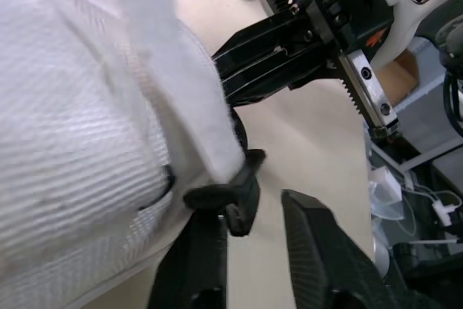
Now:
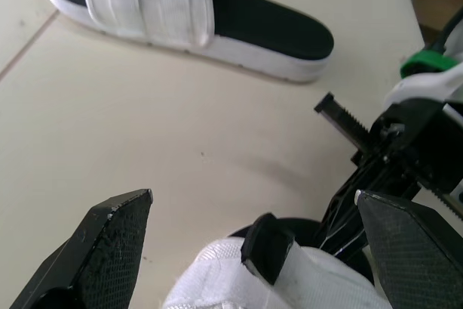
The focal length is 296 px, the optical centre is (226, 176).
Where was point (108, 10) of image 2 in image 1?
out of view
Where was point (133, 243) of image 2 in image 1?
on the gripper
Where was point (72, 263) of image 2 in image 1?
on the gripper
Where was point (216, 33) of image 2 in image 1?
out of view
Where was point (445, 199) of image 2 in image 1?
[339, 58]
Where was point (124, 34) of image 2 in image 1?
out of view
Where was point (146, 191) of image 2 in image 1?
on the gripper
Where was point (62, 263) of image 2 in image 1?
on the gripper
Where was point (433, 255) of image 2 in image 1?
on the gripper
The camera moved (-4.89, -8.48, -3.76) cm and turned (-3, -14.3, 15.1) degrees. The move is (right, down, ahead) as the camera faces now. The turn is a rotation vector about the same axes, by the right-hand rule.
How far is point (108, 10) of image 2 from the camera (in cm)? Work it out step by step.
Match in image 1: out of view, so can't triangulate
Depth ≈ 23.4 cm
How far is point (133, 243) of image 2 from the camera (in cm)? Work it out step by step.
Match in image 1: it moves with the camera, so can't triangulate
Depth ≈ 8.6 cm
